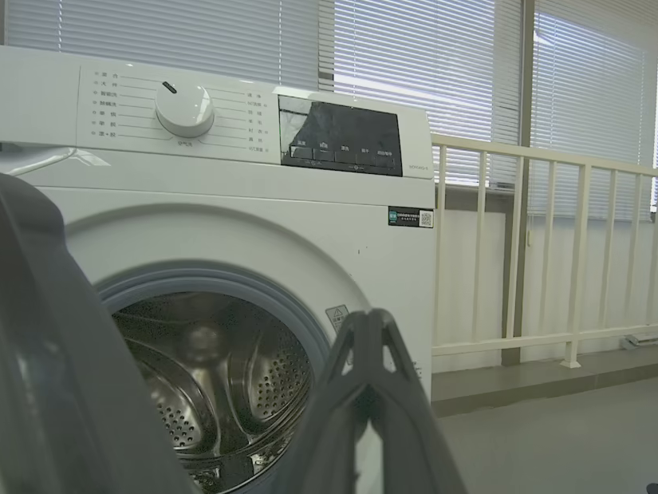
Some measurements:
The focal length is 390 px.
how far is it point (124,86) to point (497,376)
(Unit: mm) About 1455 millimetres.
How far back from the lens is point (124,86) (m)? About 0.399 metres.
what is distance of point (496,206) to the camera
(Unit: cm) About 134.4 centimetres.
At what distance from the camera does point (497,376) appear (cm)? About 142.0 centimetres.
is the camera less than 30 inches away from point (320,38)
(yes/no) No.
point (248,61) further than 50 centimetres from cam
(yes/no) Yes.
